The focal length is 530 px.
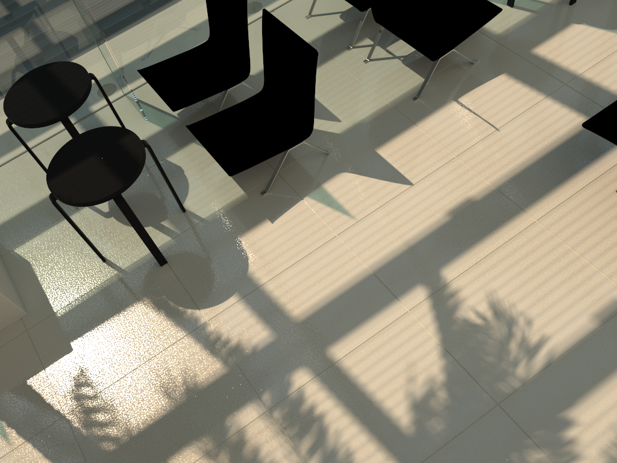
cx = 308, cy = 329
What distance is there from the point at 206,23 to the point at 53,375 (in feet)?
11.6

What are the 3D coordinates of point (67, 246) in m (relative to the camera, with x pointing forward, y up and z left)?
(4.23, 0.67, 1.94)

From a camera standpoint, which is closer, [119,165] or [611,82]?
[119,165]

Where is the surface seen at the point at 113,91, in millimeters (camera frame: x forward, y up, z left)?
(4911, 2224, 1822)

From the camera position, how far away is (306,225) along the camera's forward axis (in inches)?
156

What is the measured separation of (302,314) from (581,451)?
188 centimetres

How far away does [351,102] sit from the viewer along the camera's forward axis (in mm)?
4485

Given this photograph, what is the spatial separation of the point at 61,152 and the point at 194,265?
1.17 metres

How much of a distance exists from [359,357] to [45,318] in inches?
93.6

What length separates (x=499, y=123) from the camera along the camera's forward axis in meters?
4.13

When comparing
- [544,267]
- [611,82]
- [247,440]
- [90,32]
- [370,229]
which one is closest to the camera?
[247,440]

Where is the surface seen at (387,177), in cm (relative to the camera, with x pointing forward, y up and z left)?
(405, 117, -61)

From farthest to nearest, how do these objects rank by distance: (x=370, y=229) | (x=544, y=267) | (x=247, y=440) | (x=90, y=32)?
(x=90, y=32)
(x=370, y=229)
(x=544, y=267)
(x=247, y=440)

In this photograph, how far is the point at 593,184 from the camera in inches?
147

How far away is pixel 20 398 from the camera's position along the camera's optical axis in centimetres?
365

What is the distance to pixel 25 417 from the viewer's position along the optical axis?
141 inches

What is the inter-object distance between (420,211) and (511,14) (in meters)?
2.32

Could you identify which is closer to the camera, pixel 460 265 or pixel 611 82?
pixel 460 265

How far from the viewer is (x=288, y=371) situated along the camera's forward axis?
11.3ft

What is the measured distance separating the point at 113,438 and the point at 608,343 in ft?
10.4

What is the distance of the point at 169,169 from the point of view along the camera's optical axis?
446 cm

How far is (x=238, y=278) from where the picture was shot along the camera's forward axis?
3831 millimetres

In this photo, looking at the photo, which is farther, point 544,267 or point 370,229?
point 370,229
